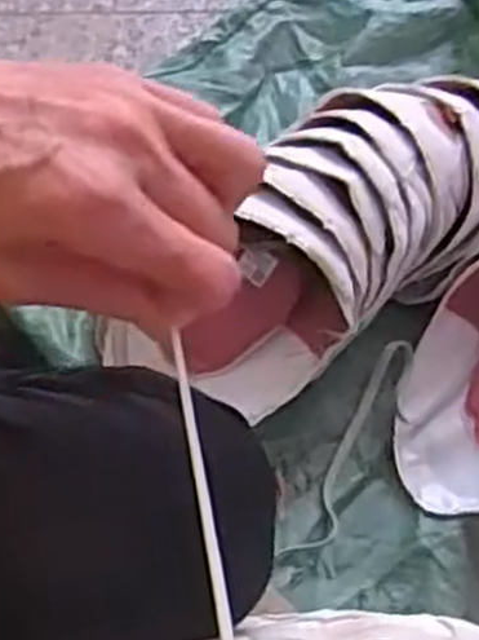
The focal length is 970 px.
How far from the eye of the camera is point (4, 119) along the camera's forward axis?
0.27m

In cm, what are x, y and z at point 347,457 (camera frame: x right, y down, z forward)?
(8.3, 10.5, 73.9)

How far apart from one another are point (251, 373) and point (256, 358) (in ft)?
0.04

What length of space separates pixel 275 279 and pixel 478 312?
0.16 metres

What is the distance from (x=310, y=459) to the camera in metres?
0.73

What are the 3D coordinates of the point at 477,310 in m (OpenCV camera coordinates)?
(0.182, -0.007, 0.742)

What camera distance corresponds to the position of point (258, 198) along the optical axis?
25.95 inches

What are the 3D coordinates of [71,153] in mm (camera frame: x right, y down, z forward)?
(-46, -45, 264)

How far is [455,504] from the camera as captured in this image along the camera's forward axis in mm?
729

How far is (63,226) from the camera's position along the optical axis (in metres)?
0.27

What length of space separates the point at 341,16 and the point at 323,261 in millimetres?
288

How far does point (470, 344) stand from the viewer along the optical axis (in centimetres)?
74.4

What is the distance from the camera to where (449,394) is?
74.2 centimetres

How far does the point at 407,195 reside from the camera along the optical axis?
26.79 inches

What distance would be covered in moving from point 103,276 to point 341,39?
591 mm

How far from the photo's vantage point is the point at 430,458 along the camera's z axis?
738 mm
